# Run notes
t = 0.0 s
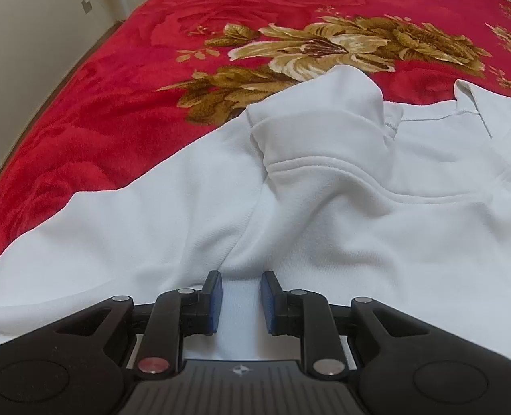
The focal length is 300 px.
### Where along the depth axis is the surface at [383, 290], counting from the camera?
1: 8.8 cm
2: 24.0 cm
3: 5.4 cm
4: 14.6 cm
4

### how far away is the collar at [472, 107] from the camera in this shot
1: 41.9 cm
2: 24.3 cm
2

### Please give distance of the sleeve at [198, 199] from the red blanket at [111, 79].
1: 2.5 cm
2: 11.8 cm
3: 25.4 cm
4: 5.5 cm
3

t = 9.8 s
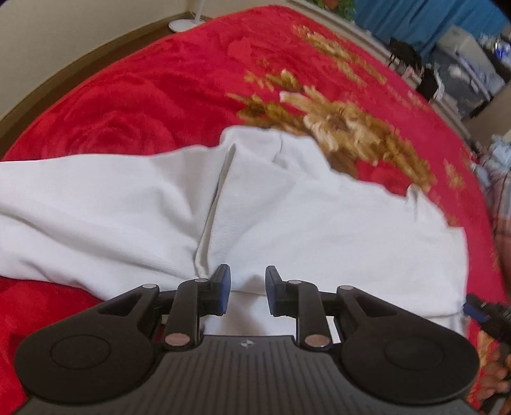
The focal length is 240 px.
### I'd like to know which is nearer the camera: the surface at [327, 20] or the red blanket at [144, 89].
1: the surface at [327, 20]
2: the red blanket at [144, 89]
2

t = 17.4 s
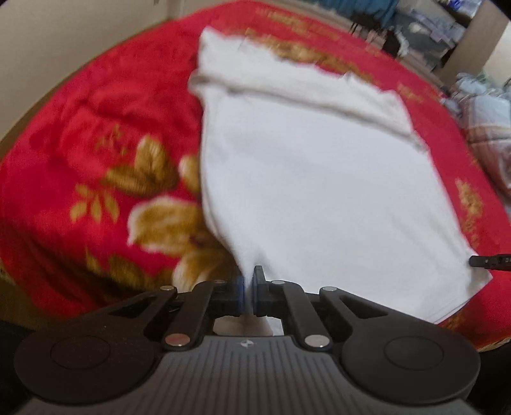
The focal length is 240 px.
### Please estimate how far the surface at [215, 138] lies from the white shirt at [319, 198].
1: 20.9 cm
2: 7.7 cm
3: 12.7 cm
3

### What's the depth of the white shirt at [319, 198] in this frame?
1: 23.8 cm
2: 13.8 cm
1

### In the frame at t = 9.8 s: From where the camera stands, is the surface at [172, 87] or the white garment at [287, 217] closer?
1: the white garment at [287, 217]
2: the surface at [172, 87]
1

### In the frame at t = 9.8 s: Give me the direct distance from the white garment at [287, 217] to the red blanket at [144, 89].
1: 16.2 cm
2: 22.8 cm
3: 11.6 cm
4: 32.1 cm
2

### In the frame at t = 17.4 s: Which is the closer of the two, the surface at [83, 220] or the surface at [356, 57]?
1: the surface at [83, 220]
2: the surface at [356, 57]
1

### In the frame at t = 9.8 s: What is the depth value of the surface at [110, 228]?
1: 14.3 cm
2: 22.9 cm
1

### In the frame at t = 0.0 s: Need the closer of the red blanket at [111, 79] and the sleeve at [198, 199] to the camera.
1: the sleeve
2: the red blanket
1

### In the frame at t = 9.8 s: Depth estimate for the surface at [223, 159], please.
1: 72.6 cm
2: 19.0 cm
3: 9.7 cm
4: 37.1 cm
2

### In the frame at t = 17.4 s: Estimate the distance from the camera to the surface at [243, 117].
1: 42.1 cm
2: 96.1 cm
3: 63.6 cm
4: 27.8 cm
4

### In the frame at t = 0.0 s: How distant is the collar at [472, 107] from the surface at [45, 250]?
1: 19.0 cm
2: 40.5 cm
2

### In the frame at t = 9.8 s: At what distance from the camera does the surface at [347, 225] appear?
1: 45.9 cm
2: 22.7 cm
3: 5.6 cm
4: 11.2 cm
2

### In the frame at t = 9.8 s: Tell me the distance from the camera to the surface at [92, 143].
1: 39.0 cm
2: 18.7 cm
2

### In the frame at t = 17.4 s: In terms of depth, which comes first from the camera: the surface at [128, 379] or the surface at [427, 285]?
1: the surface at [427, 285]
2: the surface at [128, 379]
2

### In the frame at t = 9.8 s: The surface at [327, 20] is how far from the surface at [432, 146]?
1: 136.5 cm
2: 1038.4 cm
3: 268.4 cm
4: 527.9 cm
1

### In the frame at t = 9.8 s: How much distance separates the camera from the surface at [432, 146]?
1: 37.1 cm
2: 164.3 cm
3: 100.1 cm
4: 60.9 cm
4

